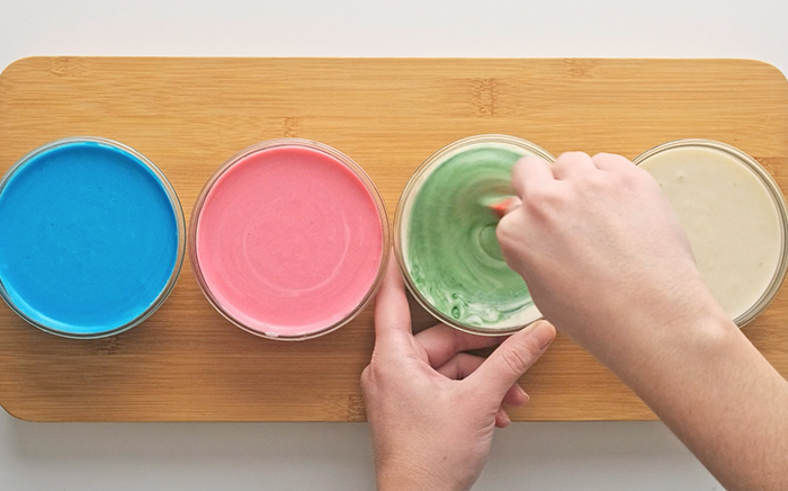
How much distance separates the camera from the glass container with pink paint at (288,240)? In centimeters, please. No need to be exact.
Maybe 60 centimeters.

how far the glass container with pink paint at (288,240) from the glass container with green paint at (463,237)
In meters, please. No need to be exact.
Close to 0.10 meters.

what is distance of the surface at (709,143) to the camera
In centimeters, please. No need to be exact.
I'd estimate 61 centimeters.

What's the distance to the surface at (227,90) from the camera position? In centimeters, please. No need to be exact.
It's about 62 centimeters away.

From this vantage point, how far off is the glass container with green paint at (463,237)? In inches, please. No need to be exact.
About 24 inches from the camera.

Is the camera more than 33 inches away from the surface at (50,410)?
No

